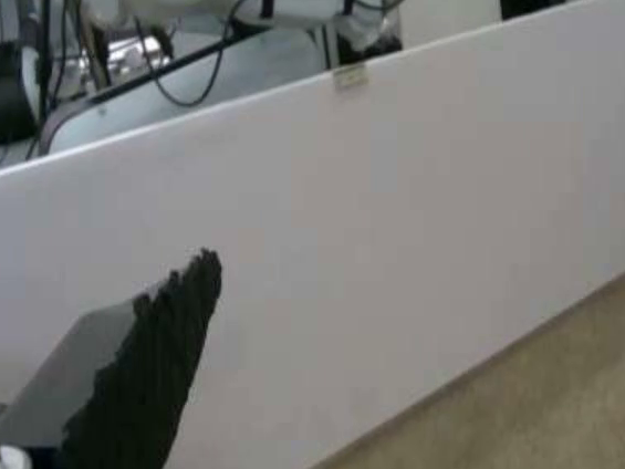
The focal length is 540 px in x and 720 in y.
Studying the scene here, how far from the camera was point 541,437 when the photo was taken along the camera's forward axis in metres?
0.708

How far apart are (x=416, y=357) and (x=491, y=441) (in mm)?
143

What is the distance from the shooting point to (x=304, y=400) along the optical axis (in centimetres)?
73.1

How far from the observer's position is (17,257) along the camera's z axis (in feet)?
1.927

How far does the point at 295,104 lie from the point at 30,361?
354mm

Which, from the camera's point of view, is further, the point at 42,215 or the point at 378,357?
the point at 378,357

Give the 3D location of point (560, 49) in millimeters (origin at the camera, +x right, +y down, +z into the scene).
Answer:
(389, -220, 805)

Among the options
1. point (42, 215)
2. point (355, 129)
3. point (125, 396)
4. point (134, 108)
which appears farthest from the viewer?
point (134, 108)

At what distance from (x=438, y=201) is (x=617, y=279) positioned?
462mm

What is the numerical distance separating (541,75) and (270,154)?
43.8 centimetres

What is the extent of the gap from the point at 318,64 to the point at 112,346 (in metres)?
1.065

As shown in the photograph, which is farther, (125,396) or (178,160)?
(178,160)

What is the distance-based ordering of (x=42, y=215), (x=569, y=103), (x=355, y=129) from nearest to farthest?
(x=42, y=215) < (x=355, y=129) < (x=569, y=103)

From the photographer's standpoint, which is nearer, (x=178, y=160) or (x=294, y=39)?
(x=178, y=160)

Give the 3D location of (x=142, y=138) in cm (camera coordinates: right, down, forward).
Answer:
(-17.7, -7.6, 61.4)

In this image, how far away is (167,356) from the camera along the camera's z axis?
10.4cm

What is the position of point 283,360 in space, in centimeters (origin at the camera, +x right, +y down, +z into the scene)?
(-3.4, 12.3, 71.1)

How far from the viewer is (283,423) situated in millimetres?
725

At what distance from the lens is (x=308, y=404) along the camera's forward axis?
28.88 inches

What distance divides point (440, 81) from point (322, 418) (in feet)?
1.270

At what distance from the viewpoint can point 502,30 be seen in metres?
0.761

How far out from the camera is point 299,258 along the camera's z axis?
697 mm

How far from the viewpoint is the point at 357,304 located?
739 millimetres
